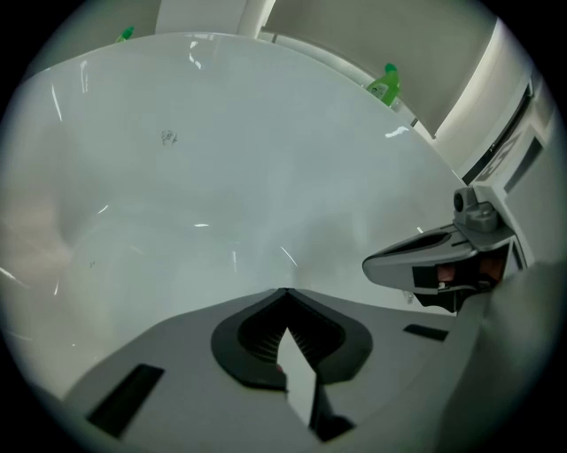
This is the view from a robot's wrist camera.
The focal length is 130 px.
**Question:** Which object has the greater depth, point (177, 155) or point (356, 252)?
**Answer:** point (356, 252)

**Question:** Depth of point (334, 133) from the viewer?
**Answer:** 19.9cm

**Question:** How far off is point (390, 147) from whoever took this picture?
**Answer:** 17.6cm

